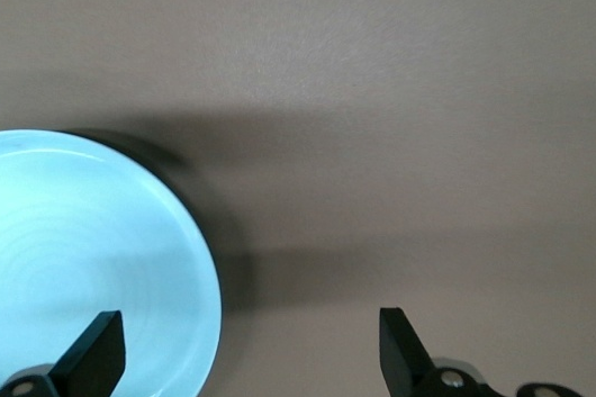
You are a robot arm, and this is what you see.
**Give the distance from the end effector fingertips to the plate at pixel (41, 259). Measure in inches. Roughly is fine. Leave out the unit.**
5

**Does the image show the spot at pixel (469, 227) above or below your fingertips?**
above

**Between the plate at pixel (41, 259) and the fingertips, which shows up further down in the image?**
the fingertips

